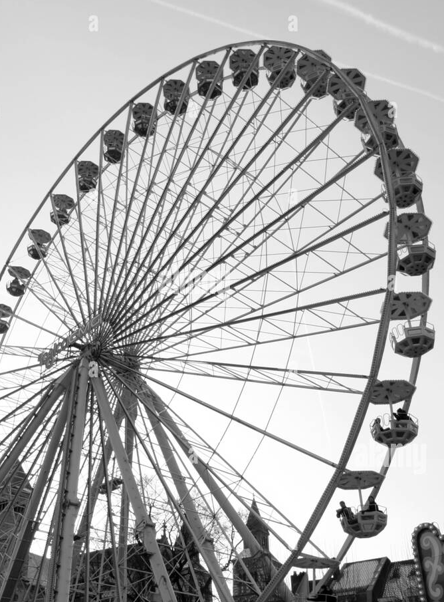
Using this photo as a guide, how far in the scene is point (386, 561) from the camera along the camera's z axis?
62.9m

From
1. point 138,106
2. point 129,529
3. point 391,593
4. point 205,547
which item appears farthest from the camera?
point 391,593

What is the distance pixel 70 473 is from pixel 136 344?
4128mm

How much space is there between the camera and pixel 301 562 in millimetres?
17102

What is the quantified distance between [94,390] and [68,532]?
4.18 meters

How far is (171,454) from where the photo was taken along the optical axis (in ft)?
68.8

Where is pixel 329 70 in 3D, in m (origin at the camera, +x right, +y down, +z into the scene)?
(2.87, -6.18, 21.78)

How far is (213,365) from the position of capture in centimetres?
2090

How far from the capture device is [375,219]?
64.8ft

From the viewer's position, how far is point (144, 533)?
19059 millimetres

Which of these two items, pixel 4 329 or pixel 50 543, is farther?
pixel 4 329

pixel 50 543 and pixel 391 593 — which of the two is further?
pixel 391 593

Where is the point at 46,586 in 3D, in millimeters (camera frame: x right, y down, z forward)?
(-4293, 6990, 19465)

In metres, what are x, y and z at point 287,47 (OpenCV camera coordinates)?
(1.82, -7.06, 22.64)

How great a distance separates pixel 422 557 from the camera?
14.4 m

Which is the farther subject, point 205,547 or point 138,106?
point 138,106

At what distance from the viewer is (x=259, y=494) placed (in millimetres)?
19233

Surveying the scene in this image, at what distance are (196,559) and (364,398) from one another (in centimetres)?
3406

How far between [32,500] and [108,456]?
7.79 feet

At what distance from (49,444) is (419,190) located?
476 inches

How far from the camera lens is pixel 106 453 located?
2230 centimetres

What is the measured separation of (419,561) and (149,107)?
56.3ft

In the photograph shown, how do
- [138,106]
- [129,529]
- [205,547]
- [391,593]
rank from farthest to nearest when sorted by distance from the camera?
[391,593] → [138,106] → [129,529] → [205,547]
